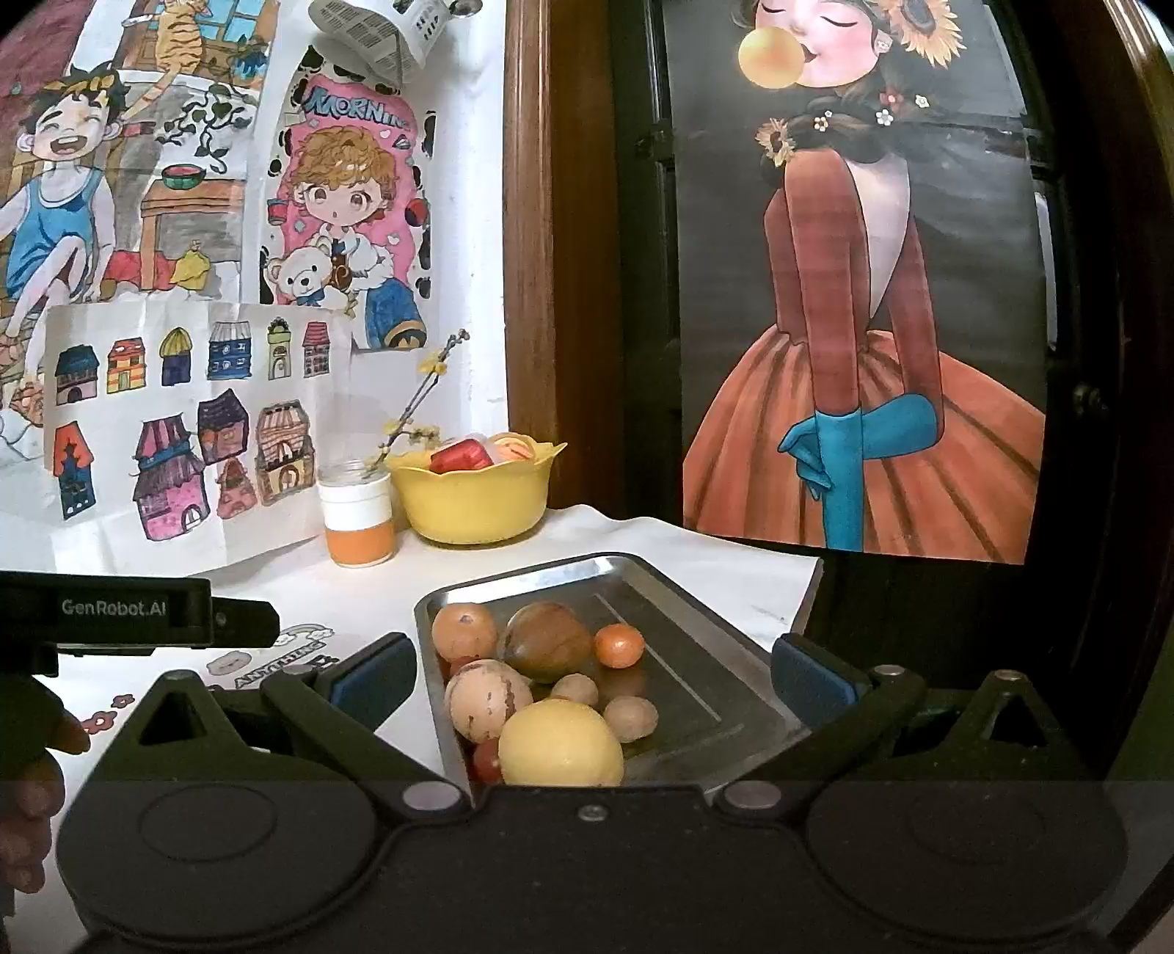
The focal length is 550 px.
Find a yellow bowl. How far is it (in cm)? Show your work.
Position in the image: (467, 508)
Opposite edges: (403, 507), (548, 480)
Size in the image = √((548 - 403)² + (507 - 480)²) = 147 px
Actual size ≈ 16.9 cm
Depth = focal length · actual size / size in the image = 550 · 16.9 / 147 = 63.2 cm
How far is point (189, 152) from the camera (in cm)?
33.7
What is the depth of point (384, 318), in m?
0.620
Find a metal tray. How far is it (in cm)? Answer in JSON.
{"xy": [706, 680], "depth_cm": 33.4}
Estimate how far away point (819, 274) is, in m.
0.723
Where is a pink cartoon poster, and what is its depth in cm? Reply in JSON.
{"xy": [348, 243], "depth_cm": 54.8}
